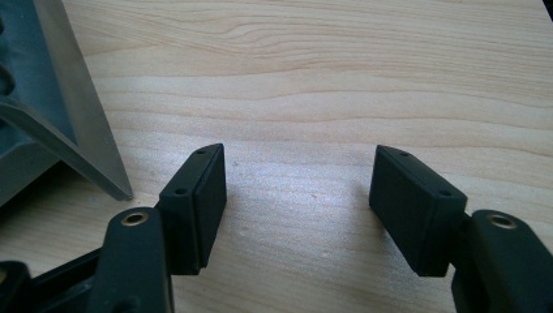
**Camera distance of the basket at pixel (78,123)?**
86 millimetres

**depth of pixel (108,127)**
119 millimetres

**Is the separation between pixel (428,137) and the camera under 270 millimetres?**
yes

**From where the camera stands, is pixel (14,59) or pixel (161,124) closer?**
pixel (14,59)

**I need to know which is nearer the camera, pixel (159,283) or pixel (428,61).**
pixel (159,283)

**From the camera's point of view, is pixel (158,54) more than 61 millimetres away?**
yes

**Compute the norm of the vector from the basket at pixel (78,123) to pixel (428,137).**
129 millimetres

